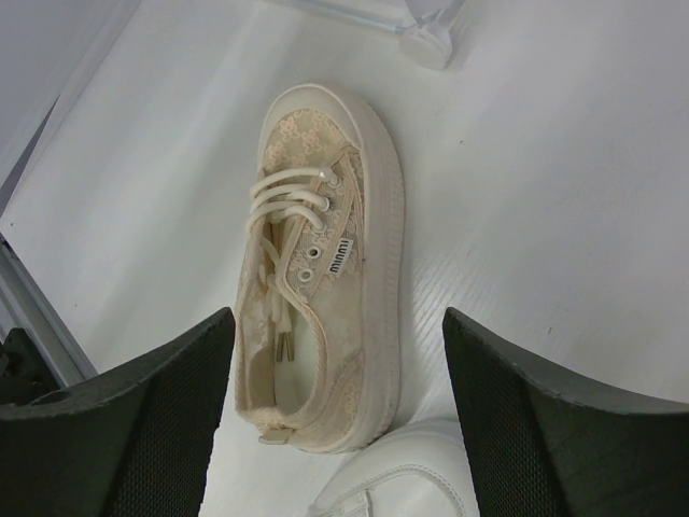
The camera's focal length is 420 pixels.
Where along the depth axis is pixel (650, 58), counting from the camera? Round it. Tell me briefly.
Depth: 23cm.
Which one is less deep in the scene, pixel (687, 271) or the round cabinet corner connector at (425, 43)? Tell me briefly.
Pixel (687, 271).
I'd like the distance from the camera to pixel (630, 376). Round it. Answer in a sentence.
It's 21cm away.
